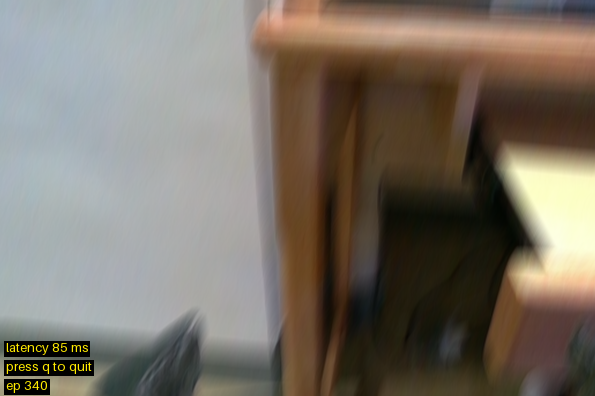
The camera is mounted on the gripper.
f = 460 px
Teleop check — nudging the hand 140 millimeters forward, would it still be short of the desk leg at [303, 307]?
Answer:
Yep.
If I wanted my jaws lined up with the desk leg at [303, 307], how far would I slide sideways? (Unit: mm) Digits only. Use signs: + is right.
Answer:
-45
